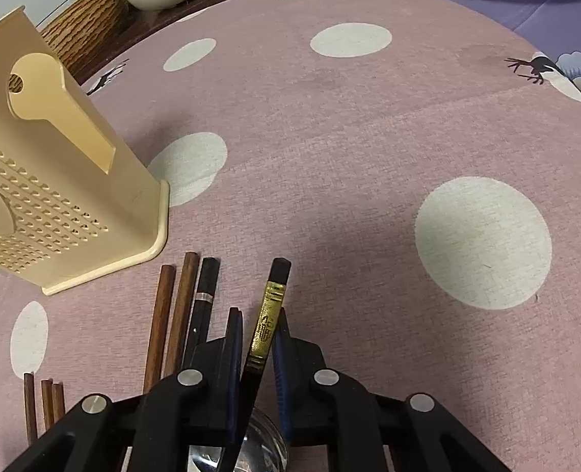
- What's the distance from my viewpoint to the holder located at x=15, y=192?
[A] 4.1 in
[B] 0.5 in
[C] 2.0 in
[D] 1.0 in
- A
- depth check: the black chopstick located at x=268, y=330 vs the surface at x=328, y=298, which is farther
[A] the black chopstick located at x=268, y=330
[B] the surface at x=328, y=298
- B
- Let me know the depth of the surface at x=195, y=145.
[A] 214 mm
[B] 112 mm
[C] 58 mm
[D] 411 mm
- A
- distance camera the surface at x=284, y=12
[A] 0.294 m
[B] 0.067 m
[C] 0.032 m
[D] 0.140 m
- A
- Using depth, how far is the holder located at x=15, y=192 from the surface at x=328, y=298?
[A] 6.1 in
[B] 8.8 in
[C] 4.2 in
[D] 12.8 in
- A
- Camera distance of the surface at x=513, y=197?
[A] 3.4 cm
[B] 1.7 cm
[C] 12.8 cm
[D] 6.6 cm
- C
